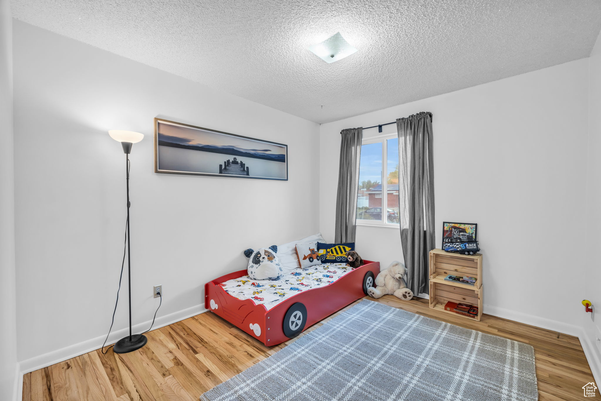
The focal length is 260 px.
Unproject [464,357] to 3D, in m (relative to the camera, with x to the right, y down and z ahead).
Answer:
(1.27, 1.21, 2.01)

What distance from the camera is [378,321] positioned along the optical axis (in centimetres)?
261

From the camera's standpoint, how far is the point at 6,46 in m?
1.53

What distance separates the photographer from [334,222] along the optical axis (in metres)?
4.14

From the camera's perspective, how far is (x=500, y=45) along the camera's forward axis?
6.78ft

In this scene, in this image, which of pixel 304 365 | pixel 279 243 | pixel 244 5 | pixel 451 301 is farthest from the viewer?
pixel 279 243

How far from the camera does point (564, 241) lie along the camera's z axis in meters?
2.37

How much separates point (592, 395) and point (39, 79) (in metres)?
4.28

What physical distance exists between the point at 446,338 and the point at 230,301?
198cm

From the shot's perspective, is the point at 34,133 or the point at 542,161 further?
the point at 542,161

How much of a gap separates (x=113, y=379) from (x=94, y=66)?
2367 mm

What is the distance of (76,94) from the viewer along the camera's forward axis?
204cm

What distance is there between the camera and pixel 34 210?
1854 mm

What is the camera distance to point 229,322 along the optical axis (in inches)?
102

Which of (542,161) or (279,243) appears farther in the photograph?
(279,243)

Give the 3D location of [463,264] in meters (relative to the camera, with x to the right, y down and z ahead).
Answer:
(1.79, 0.70, 2.86)

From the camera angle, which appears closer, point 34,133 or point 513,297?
point 34,133

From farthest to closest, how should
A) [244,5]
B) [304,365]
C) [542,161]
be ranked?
[542,161] > [304,365] > [244,5]

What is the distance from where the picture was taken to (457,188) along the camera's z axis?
2.97 metres

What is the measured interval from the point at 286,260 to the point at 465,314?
6.78 ft

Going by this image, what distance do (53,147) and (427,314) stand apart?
3666 millimetres

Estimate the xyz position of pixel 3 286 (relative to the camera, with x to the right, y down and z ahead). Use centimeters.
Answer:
(-154, 45, 135)

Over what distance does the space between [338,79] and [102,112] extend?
7.01 ft
